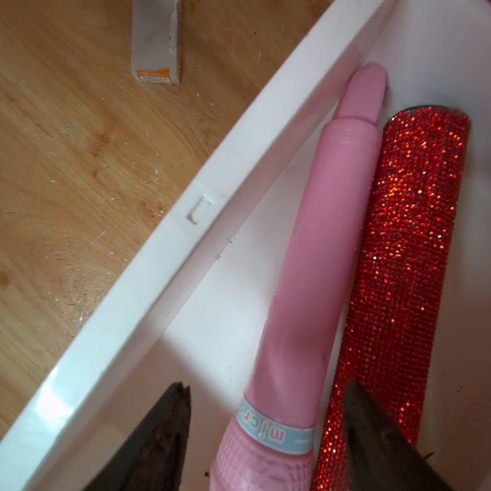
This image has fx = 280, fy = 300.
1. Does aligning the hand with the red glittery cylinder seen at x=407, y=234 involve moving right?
yes
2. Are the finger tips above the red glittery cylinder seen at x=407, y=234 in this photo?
No.
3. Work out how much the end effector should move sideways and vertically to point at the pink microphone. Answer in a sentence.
The gripper is lined up with the pink microphone once it moves 0.0 inches left and 1.3 inches down.
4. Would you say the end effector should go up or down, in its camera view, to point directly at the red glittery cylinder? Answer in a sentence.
For the jaws to point directly at the red glittery cylinder, the camera frame direction is up.
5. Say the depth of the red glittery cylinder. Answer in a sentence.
The range from the camera to the red glittery cylinder is 4.9 inches.
